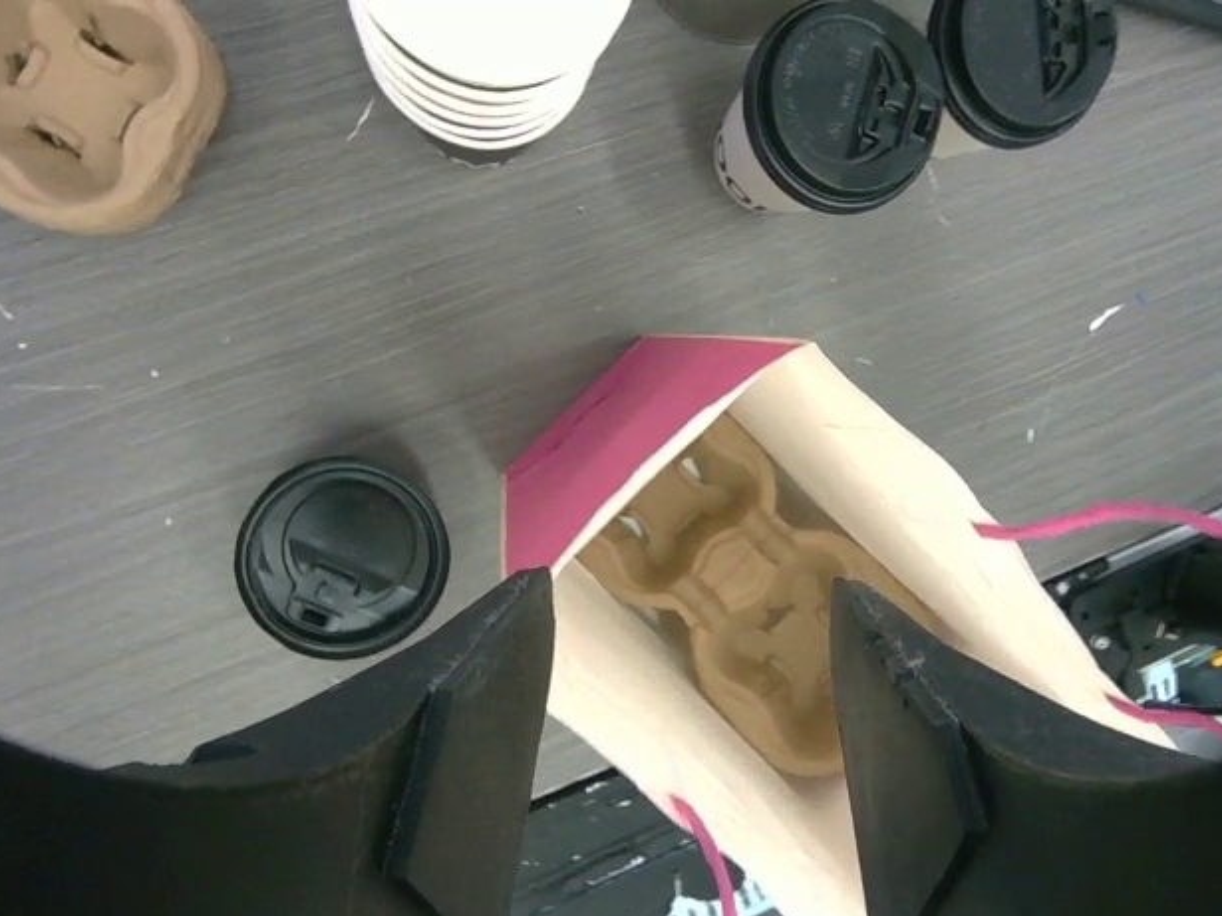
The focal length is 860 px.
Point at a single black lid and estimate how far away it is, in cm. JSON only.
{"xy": [342, 559], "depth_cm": 40.3}
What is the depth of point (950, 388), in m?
0.525
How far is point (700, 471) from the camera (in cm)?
47.0
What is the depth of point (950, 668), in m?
0.098
